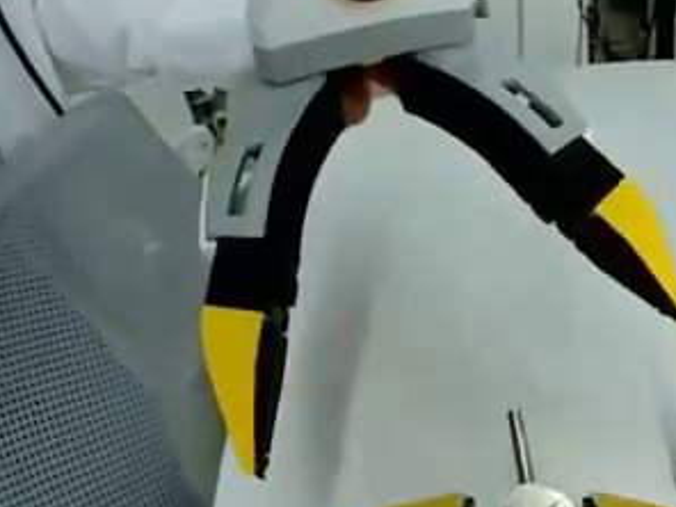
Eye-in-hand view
Question: distance camera pixel 478,471
In cm, please.
Answer: 16.5 centimetres

Question: distance camera pixel 97,190
In cm, please.
Answer: 24.9 centimetres

Question: distance camera pixel 672,492
In cm, please.
Answer: 12.5 centimetres

Question: distance camera pixel 540,480
In cm, please.
Answer: 15.2 centimetres

Question: distance camera pixel 126,243
In cm, please.
Answer: 25.3 centimetres

Question: distance camera pixel 393,161
In cm, please.
Answer: 38.7 centimetres

Question: Tell me the distance from the camera to pixel 496,339. In cm, please.
Answer: 21.2 centimetres

Question: What's the as-the-crow-flies distance from pixel 126,243 to pixel 672,492 (cm)?
Answer: 28.1 centimetres

